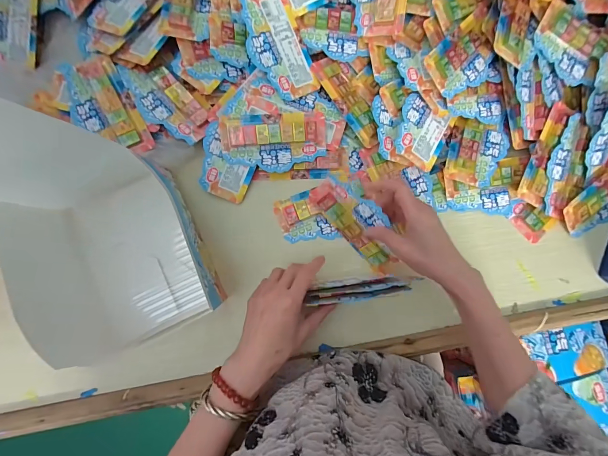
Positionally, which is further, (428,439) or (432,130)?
(432,130)

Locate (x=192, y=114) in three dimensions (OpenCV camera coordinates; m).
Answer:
(-0.154, -0.158, 0.414)

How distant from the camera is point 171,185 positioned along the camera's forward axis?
36.4 cm

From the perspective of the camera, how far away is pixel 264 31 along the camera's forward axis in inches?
15.75

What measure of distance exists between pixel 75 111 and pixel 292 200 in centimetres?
31.2

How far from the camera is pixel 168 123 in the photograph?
0.414 m

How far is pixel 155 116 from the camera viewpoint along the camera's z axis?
1.347ft

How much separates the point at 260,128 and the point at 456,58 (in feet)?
0.889

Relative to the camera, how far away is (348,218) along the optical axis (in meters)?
0.400

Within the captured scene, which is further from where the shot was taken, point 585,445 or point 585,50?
point 585,50

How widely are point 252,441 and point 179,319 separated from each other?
189 millimetres

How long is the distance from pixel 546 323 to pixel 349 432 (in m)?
0.328

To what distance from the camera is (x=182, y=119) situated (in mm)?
415

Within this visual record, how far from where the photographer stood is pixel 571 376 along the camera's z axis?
525 millimetres

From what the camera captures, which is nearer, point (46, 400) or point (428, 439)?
point (428, 439)

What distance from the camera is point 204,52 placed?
1.333ft

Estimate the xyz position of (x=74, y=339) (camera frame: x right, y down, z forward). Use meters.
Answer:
(-0.290, 0.139, 0.390)

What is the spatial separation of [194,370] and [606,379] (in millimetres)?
685

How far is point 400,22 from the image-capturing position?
0.395 metres

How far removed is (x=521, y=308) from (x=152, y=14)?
2.147 feet

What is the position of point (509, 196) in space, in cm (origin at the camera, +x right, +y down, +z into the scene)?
(30.2, -4.8, 44.5)
